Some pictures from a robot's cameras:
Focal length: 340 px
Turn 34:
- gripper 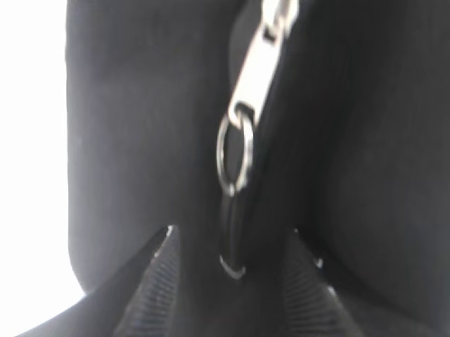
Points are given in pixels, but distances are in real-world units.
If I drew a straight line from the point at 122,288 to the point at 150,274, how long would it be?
About 0.3 in.
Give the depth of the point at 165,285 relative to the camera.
About 3.8 in.
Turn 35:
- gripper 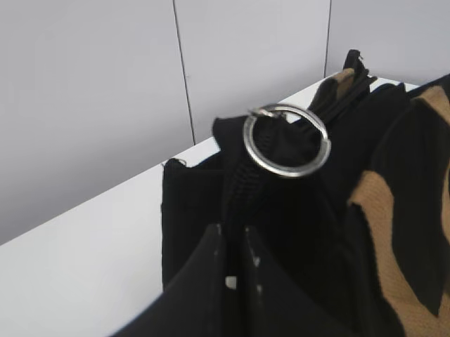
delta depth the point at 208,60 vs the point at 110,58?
About 5.0 in.
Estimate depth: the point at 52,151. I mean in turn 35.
About 19.7 in.
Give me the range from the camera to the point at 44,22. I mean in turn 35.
About 17.2 in.
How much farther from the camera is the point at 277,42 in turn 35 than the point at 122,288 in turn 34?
26.4 in.
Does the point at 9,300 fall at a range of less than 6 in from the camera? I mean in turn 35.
Nope.
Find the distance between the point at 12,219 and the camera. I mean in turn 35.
About 19.4 in.
